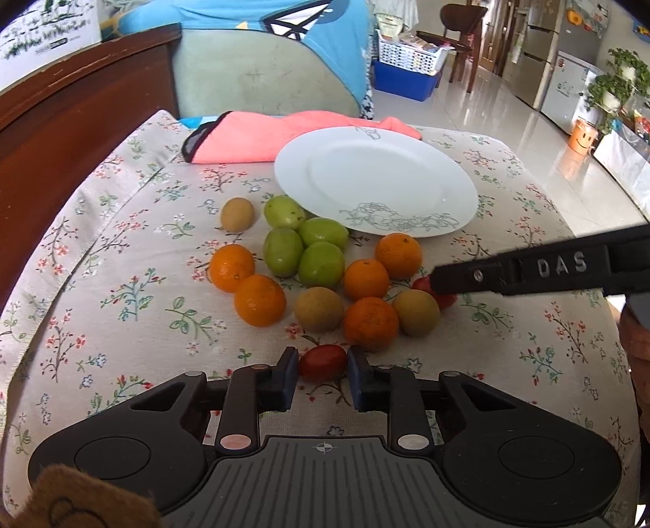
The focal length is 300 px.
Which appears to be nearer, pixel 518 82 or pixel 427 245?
pixel 427 245

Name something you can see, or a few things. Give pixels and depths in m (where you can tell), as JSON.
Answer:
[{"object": "wooden headboard", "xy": [81, 106]}, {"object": "pink cloth", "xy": [264, 135], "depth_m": 0.313}, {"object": "empty white plate", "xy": [374, 178], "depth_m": 0.291}]

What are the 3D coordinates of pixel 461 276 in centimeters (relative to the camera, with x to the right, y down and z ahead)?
(6.5, -0.2, 13.5)

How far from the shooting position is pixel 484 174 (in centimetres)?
33.9

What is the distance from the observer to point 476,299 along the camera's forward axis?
20.6 cm

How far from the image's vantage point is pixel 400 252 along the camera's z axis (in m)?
0.198

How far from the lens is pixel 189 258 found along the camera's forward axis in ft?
0.712

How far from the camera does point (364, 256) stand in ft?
0.743

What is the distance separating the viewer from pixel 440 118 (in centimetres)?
136.6

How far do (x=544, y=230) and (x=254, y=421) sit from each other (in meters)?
0.349

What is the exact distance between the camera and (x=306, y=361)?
0.158 m

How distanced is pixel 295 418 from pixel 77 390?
0.490ft

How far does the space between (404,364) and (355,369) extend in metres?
0.071

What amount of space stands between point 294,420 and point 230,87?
48.8cm

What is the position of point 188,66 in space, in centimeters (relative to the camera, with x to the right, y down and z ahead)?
(-22.7, -35.6, 37.0)

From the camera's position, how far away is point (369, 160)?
0.313m

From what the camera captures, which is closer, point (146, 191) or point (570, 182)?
point (146, 191)
